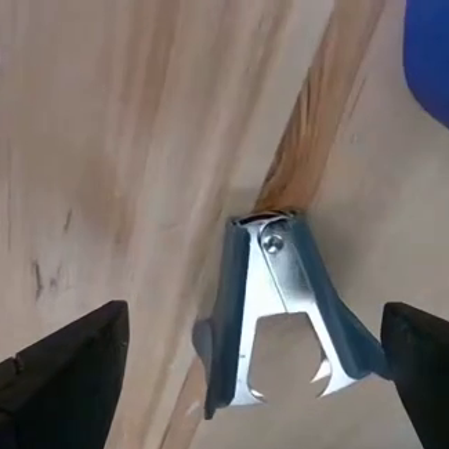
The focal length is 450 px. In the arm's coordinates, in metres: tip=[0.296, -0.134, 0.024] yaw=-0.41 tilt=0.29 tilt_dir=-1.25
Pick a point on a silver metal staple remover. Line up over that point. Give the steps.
Silver metal staple remover: at (275, 282)
Spot straight below the gripper: (250, 313)
Gap right in the image ≈ 0.006 m
Gap up in the image ≈ 0.008 m
Image right, in the arm's axes = (cos(yaw), sin(yaw)) = (cos(-0.41), sin(-0.41)) = (0.917, -0.399)
Image up, in the arm's axes = (-sin(yaw), cos(yaw)) = (0.399, 0.917)
Move = gap right * image right + gap up * image up = 0.006 * (0.917, -0.399) + 0.008 * (0.399, 0.917) = (0.009, 0.005) m
Goal = tip + move = (0.296, -0.134) + (0.009, 0.005) = (0.305, -0.129) m
Length of the move = sqrt(0.009^2 + 0.005^2) = 0.010 m
Lined up already (within 0.02 m)? 0.010 < 0.02, so yes
